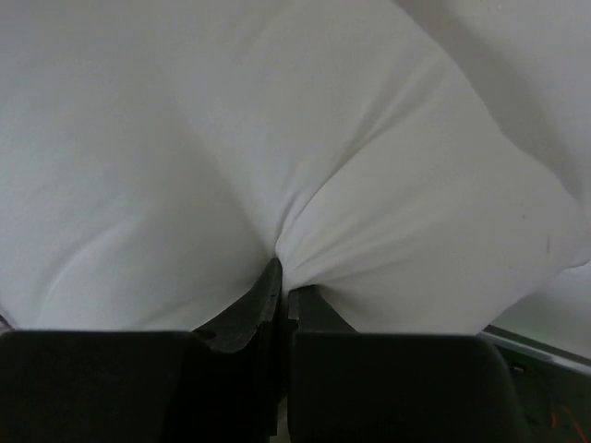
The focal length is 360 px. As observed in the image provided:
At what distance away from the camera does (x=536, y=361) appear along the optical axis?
33.9 cm

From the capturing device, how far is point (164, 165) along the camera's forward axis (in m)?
0.203

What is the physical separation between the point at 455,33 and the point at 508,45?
0.040 meters

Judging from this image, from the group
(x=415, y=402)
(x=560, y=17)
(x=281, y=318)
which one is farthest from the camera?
(x=560, y=17)

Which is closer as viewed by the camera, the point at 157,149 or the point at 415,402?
the point at 415,402

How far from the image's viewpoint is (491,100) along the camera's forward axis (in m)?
0.284

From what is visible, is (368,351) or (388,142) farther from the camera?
(388,142)

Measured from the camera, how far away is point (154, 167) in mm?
203

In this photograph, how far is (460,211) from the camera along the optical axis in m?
0.161

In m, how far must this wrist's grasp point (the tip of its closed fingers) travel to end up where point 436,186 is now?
0.074

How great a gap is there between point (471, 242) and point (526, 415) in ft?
0.735

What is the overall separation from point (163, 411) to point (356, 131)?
152 mm

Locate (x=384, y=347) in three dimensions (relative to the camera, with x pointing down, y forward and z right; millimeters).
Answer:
(12, 33, 7)

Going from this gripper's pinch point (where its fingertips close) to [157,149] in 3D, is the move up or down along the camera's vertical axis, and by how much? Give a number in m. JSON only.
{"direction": "up", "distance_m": 0.059}

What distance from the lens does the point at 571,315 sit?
1.015 ft

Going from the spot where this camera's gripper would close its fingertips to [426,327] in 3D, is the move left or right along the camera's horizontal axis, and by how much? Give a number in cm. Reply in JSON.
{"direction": "right", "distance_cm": 5.9}

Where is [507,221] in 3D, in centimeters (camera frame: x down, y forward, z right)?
(0.1, 17.2, 9.7)

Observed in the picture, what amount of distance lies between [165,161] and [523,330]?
34.1 cm

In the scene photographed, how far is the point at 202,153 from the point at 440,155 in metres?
0.123

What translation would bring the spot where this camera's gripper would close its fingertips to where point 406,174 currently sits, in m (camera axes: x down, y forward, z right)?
(-0.038, 0.010, 0.051)

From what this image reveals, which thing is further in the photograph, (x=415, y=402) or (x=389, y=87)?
(x=389, y=87)

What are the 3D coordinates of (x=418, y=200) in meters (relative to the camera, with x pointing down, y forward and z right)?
(-0.008, 0.157, 0.050)

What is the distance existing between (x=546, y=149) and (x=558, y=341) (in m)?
0.176

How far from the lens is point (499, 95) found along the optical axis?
0.281 meters

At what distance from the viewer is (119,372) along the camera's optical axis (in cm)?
3.1

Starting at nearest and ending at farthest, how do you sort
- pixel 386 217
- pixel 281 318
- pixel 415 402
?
pixel 415 402 < pixel 281 318 < pixel 386 217

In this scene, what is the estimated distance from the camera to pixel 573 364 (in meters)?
0.323
